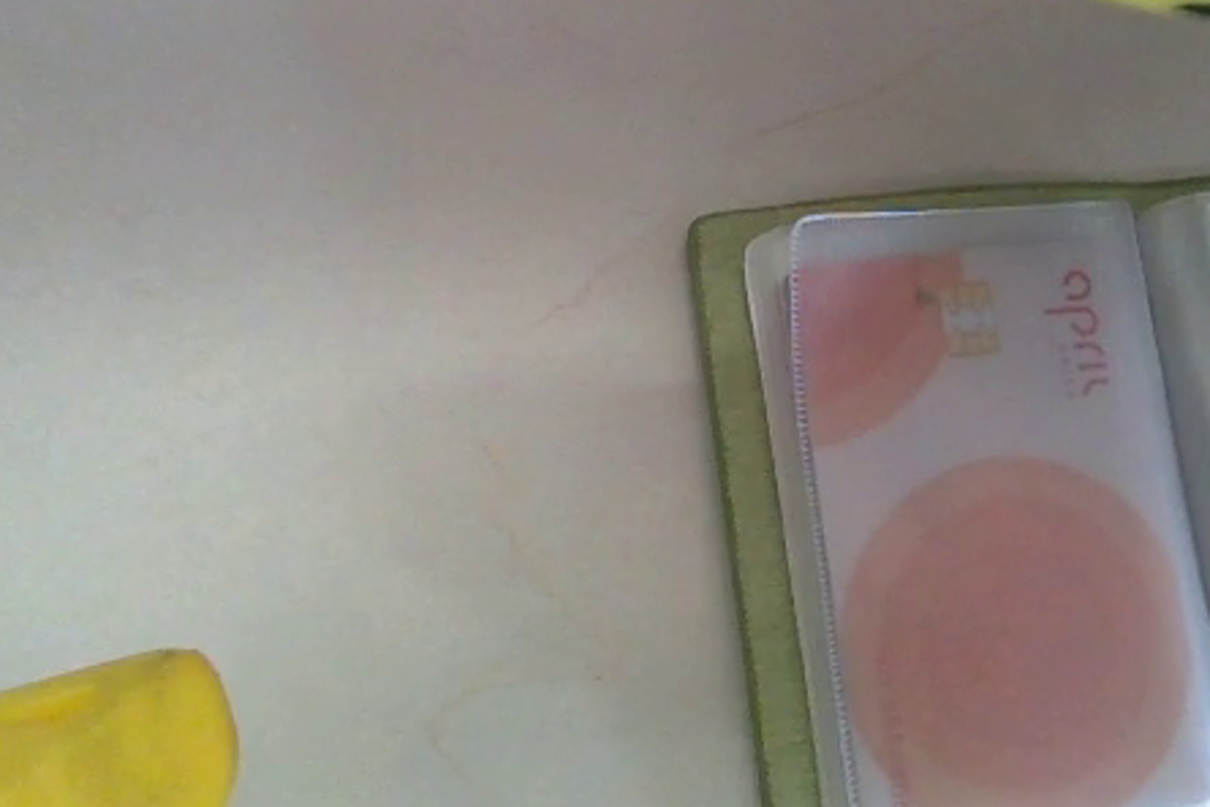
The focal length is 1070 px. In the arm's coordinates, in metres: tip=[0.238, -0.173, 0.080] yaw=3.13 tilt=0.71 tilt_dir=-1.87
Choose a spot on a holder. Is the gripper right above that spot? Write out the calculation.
Holder: at (749, 580)
Going straight down, the gripper lands at: (656, 643)
Gap right in the picture ≈ 0.013 m
Gap up in the picture ≈ 0.009 m
Picture right, in the arm's axes = (cos(yaw), sin(yaw)) = (cos(3.13), sin(3.13)) = (-1.000, 0.012)
Picture up, in the arm's axes = (-sin(yaw), cos(yaw)) = (-0.012, -1.000)
Move = gap right × picture right + gap up × picture up = 0.013 × (-1.000, 0.012) + 0.009 × (-0.012, -1.000) = (-0.013, -0.009) m
Goal = tip + move = (0.238, -0.173) + (-0.013, -0.009) = (0.225, -0.182) m
Length of the move = √((-0.013)² + (-0.009)²) = 0.016 m
Lined up (within 0.02 m)? 0.016 < 0.02, so yes
